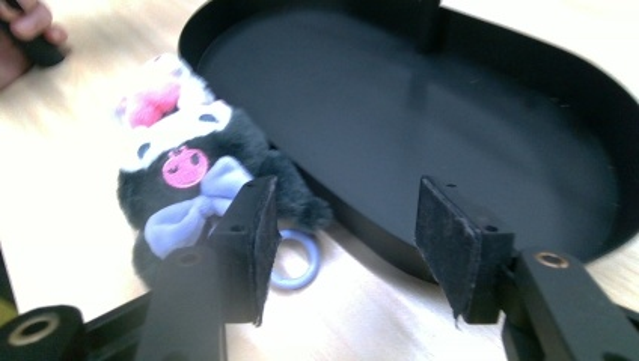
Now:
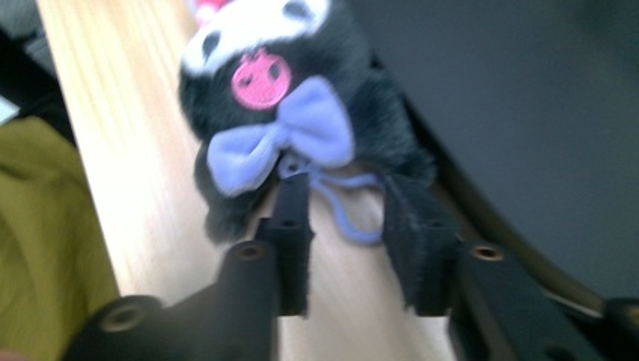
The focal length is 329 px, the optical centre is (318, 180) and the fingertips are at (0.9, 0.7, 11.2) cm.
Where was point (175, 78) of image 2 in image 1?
[115, 183]
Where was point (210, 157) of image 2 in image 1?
[146, 233]
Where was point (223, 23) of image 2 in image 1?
[153, 135]
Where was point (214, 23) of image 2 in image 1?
[146, 136]
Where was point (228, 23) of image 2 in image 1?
[157, 134]
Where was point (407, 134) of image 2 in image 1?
[303, 189]
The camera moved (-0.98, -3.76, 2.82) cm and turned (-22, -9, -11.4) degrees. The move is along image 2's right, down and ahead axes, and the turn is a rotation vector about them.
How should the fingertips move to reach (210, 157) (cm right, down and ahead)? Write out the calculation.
In image 1: (146, 233)
Lens distortion: small
Corrected for the turn = (146, 233) rotated by (22, 9, 11.4) degrees = (209, 77)
Parallax in y = 77 − 157 = -80 px
Pixels from centre = 77 − 180 = -103 px
Depth = (focal length × move down − pixels from centre × move ahead) / parallax = (329 × (-3.76) − (-103) × 2.82) / (-80) = (-1237.04 − (-290.46)) / (-80) = -946.58 / (-80) = 11.8 cm
Right of the camera = (x − centre x) × depth / focal length = (210 − 318) × 11.8 / 329 = -3.9 cm
Down from the camera = (y − centre y) × depth / focal length = (157 − 180) × 11.8 / 329 = -0.8 cm
Offset = (right, down, depth) − fingertips = (-3.9, -0.8, 11.8) − (0.9, 0.7, 11.2) = (-4.8, -1.5, 0.6) cm
Is that point where the fingertips would close? maybe
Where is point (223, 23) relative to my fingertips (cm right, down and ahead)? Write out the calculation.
In image 1: (153, 135)
Lens distortion: small
Corrected for the turn = (153, 135) rotated by (22, 9, 11.4) degrees = (220, -31)
Parallax in y = -31 − 23 = -54 px
Pixels from centre = -31 − 180 = -211 px
Depth = (focal length × move down − pixels from centre × move ahead) / parallax = (329 × (-3.76) − (-211) × 2.82) / (-54) = (-1237.04 − (-595.02)) / (-54) = -642.02 / (-54) = 11.9 cm
Right of the camera = (x − centre x) × depth / focal length = (223 − 318) × 11.9 / 329 = -3.4 cm
Down from the camera = (y − centre y) × depth / focal length = (23 − 180) × 11.9 / 329 = -5.7 cm
Offset = (right, down, depth) − fingertips = (-3.4, -5.7, 11.9) − (0.9, 0.7, 11.2) = (-4.3, -6.4, 0.7) cm
Is that point where the fingertips would close? no
